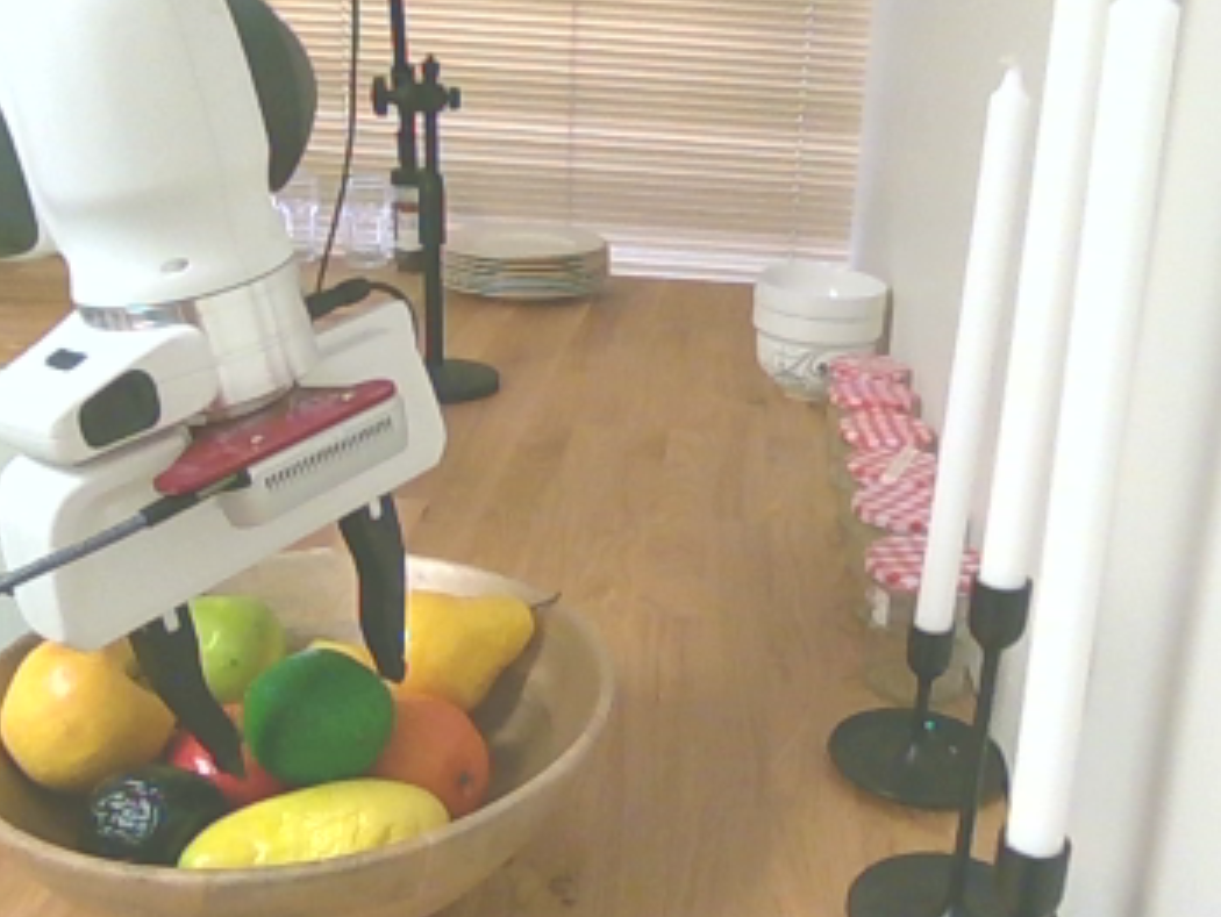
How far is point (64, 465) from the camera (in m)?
0.51
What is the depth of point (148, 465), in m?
0.54
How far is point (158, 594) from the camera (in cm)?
55.1
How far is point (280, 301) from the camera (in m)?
0.54
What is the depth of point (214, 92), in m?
0.50
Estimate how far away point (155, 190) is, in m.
0.50
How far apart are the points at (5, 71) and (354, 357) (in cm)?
17.6
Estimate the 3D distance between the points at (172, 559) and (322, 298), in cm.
13.0
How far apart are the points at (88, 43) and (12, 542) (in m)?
0.19
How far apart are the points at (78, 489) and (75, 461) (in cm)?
1.1
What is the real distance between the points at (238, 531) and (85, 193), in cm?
15.2
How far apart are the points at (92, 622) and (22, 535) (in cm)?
4.4
